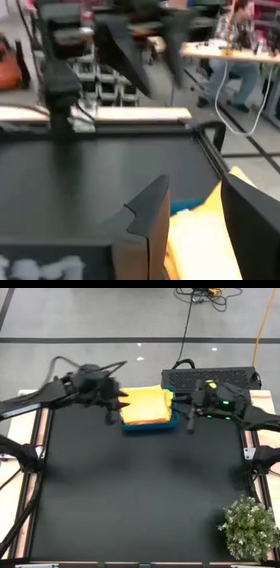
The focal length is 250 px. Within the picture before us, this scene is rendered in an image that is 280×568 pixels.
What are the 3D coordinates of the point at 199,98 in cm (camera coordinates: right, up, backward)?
(68.2, 47.4, -280.4)

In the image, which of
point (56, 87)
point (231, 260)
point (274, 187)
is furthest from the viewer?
point (274, 187)

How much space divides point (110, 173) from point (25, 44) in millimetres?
3454

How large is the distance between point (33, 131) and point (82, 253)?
63.5cm

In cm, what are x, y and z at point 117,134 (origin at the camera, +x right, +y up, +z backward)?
(-5.6, 1.5, -65.3)

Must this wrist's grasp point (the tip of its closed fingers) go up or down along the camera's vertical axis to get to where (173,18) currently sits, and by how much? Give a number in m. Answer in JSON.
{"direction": "up", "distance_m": 0.135}

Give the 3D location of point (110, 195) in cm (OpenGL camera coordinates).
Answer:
(-5.2, -10.3, -47.5)

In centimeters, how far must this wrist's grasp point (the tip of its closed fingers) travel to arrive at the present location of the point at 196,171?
45.1

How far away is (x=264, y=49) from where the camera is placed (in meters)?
2.189

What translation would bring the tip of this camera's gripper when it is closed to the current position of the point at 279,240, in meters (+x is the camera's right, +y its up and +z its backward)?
(0.009, -0.005, 0.051)

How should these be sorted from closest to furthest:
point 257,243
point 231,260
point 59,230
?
point 257,243
point 231,260
point 59,230

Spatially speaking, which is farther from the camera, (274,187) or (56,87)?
(274,187)

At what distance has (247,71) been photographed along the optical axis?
2.535m

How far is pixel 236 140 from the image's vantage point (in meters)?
2.232

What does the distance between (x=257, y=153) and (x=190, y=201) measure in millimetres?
1919

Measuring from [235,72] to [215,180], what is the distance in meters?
2.334

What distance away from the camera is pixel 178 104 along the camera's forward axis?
266.7cm

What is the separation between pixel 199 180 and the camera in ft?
1.708

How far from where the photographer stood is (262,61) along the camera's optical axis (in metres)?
2.005

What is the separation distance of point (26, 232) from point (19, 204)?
0.066 m

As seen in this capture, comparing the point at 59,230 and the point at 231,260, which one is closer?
the point at 231,260

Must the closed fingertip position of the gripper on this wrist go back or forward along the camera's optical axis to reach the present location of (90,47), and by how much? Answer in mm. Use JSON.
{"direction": "forward", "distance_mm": 159}

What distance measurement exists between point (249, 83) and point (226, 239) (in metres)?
2.671

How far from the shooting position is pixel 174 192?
486 millimetres

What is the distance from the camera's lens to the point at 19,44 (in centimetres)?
292.3

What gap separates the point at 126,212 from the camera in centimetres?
7.0

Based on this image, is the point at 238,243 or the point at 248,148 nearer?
the point at 238,243
